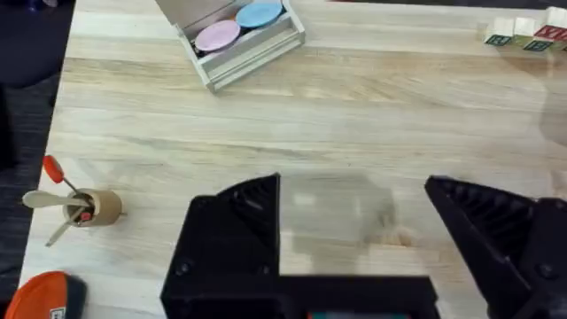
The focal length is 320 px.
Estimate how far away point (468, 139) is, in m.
0.516
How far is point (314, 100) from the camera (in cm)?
54.6
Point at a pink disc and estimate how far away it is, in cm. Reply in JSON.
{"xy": [217, 35], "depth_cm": 53.3}
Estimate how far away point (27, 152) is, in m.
1.526
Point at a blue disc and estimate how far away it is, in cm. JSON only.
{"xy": [259, 13], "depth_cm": 54.5}
